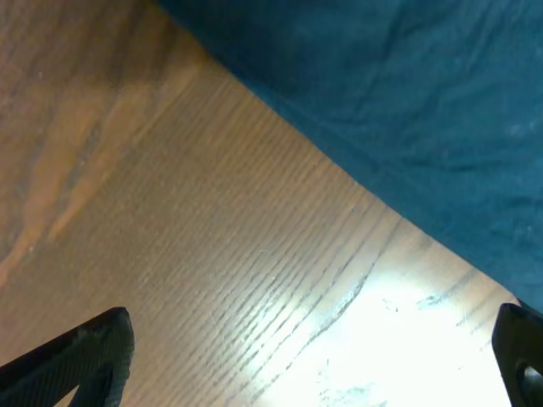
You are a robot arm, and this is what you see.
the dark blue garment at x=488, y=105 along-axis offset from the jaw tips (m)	0.143
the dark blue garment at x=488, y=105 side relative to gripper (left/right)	right
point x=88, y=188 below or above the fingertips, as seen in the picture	above
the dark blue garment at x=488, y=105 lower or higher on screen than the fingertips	higher
